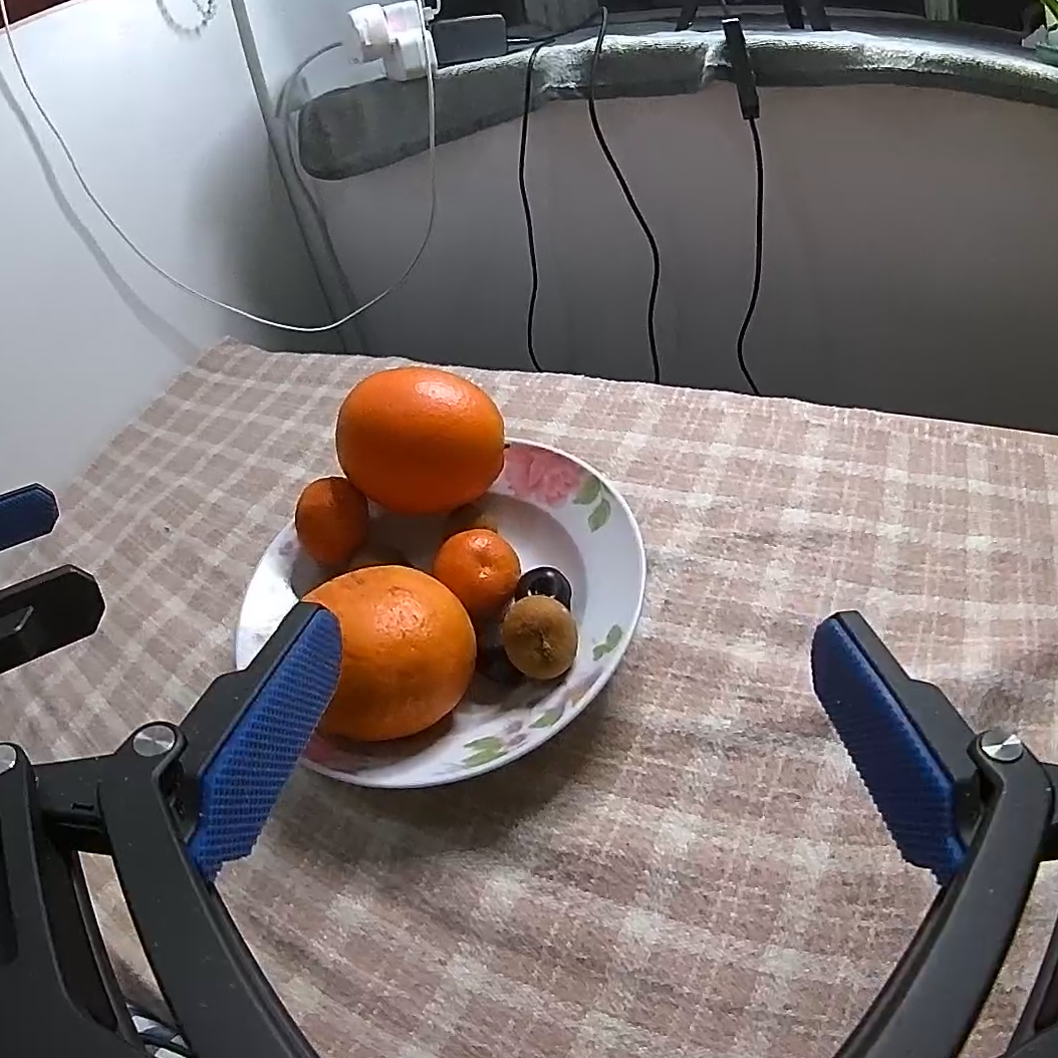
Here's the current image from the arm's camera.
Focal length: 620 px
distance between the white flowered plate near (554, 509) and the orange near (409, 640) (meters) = 0.107
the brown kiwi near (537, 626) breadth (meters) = 0.027
